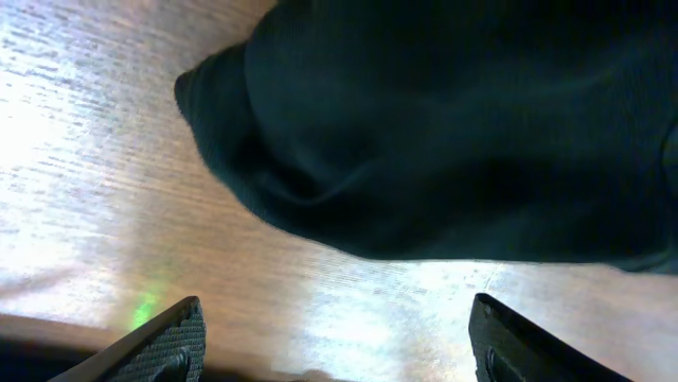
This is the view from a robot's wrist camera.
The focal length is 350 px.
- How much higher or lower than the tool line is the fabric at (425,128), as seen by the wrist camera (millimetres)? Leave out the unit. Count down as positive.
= -47
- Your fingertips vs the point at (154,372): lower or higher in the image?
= higher
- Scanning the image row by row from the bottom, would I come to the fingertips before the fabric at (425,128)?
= yes
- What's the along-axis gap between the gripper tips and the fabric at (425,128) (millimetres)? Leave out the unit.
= 18
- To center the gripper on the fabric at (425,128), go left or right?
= right
